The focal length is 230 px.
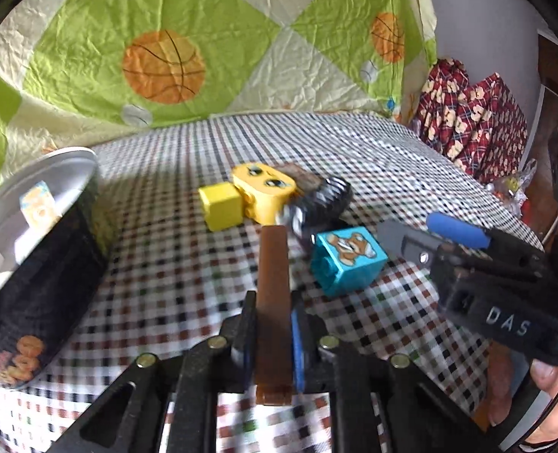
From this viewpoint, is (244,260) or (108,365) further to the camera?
(244,260)

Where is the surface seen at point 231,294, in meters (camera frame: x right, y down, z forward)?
(-0.031, 0.044, 0.143)

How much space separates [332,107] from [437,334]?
541 mm

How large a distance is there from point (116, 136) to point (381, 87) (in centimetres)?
66.0

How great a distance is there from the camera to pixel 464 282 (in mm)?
64

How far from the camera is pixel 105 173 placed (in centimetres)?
26.2

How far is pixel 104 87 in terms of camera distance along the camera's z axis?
0.903 ft

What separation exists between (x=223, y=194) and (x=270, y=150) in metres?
0.167

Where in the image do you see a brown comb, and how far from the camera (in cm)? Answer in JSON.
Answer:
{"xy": [273, 314], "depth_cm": 10.1}

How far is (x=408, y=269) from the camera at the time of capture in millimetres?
170

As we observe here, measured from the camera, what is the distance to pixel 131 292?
0.134m

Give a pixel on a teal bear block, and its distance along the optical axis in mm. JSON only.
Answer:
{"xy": [348, 260], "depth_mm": 132}

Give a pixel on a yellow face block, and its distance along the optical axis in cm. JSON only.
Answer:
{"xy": [250, 196], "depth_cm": 18.4}

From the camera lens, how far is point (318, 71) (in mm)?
440

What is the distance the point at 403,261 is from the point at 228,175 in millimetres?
206

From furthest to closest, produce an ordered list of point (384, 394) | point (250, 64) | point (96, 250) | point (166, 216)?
point (250, 64) → point (166, 216) → point (96, 250) → point (384, 394)

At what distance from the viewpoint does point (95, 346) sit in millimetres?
98

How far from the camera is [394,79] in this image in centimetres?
49.6

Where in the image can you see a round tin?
[33, 253]

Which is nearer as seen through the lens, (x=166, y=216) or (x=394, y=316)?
(x=394, y=316)

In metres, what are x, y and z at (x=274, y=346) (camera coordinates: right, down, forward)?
(-0.002, 0.052, 0.091)
